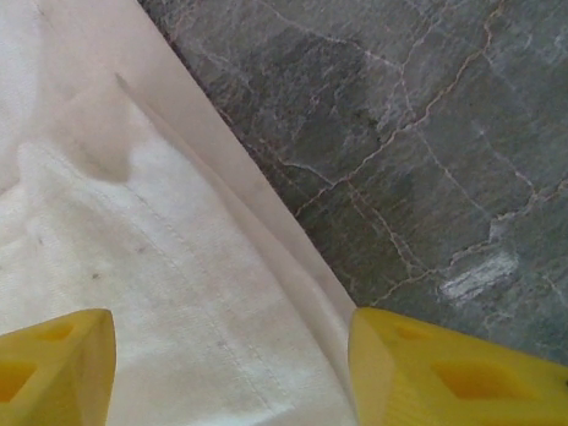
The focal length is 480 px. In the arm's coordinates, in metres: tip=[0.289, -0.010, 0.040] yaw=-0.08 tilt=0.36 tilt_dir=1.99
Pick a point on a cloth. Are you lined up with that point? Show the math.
Cloth: pixel (36, 167)
Spot straight below the gripper: (250, 279)
Error right in the picture ≈ -0.055 m
Error up in the picture ≈ 0.028 m
Picture right, in the arm's axes = (cos(yaw), sin(yaw)) = (cos(-0.08), sin(-0.08)) = (0.997, -0.080)
Picture up, in the arm's axes = (-sin(yaw), cos(yaw)) = (0.080, 0.997)
Move = error right · picture right + error up · picture up = -0.055 · (0.997, -0.080) + 0.028 · (0.080, 0.997) = (-0.053, 0.032) m
Goal = tip + move = (0.289, -0.010) + (-0.053, 0.032) = (0.236, 0.022) m
Distance to move = √((-0.053)² + 0.032²) = 0.062 m
Lined up (within 0.02 m)? 0.062 ≥ 0.02, so no
